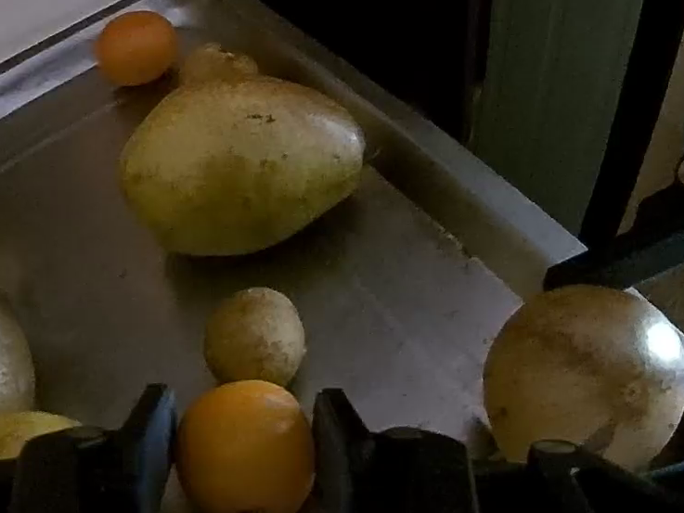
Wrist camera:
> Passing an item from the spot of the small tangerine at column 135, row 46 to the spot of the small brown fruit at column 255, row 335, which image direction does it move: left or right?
right
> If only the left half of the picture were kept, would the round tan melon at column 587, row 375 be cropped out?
yes
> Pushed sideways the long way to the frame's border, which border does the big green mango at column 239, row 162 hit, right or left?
right
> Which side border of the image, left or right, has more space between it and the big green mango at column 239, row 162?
right
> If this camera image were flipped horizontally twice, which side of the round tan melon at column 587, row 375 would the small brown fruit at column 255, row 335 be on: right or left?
left
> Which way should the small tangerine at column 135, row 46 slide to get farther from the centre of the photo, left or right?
left
